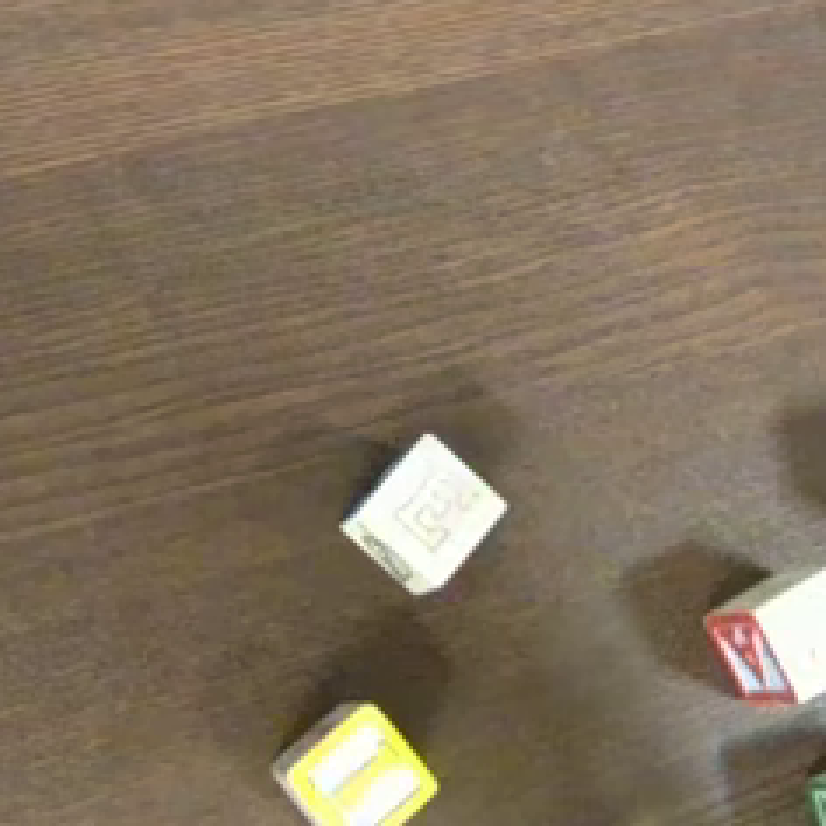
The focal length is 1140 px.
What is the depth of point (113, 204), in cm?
33.2
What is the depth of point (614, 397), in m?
0.35
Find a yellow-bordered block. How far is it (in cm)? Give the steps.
Location: (358, 782)
Edges: (312, 728), (398, 825)
Apparent span = √((398 − 312)² + (825 − 728)²) = 130 px
Actual span ≈ 3.4 cm
Distance from the camera = focal length × actual span ÷ apparent span = 1140 × 3.4 ÷ 130 = 29.8 cm
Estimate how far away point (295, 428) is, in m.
0.33
